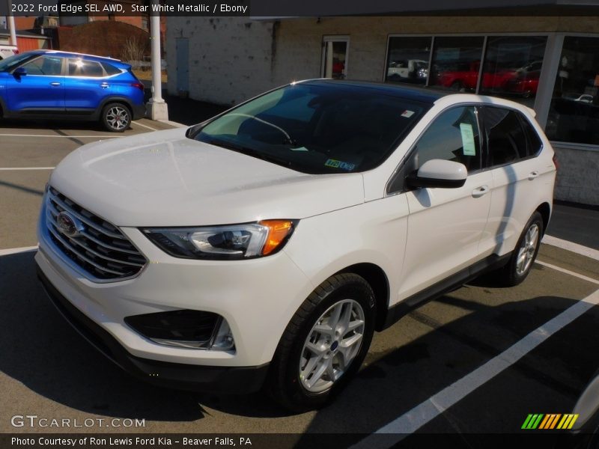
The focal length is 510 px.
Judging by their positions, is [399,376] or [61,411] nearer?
[61,411]

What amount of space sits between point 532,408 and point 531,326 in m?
1.14

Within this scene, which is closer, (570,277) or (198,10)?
(570,277)

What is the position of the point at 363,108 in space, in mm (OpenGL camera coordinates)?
(431, 780, -3457)

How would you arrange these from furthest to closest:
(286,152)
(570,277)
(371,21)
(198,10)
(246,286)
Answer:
1. (198,10)
2. (371,21)
3. (570,277)
4. (286,152)
5. (246,286)

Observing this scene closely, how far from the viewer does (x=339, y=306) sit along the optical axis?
2.71 m

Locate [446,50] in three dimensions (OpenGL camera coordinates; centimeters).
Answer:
(293, 347, -1021)

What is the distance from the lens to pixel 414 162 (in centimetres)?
310

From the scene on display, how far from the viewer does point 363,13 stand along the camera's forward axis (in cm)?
980

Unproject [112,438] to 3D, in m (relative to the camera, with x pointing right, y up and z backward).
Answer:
(-0.92, -1.06, -2.52)

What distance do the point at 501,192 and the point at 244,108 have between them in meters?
2.08

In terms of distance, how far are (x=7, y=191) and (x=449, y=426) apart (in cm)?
562

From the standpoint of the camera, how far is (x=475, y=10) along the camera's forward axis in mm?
7992

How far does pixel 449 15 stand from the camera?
30.9 feet

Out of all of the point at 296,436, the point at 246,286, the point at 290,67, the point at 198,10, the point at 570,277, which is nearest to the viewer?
the point at 246,286

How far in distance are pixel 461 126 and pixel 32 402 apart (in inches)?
124

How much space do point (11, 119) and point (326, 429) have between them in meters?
11.1

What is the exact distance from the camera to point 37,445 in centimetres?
245

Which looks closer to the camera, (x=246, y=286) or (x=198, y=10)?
(x=246, y=286)

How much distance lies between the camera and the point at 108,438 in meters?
2.52

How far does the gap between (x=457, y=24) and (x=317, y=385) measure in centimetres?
894

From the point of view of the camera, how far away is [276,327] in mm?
2385

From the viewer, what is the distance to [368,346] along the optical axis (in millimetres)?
3064
